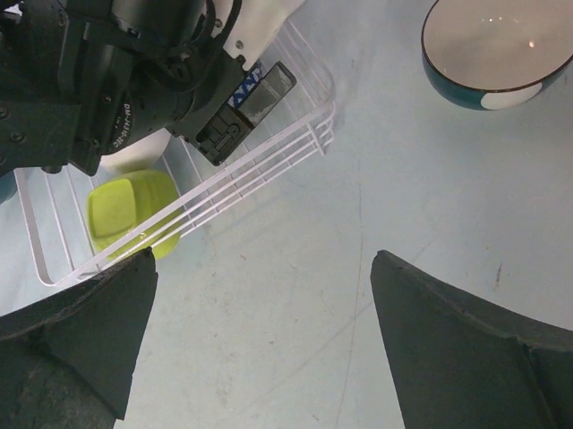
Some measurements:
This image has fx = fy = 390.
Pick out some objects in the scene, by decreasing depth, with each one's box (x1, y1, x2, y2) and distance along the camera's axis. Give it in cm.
1. white wire dish rack: [15, 22, 336, 288]; 50.8 cm
2. yellow-green container: [88, 170, 181, 259]; 38.4 cm

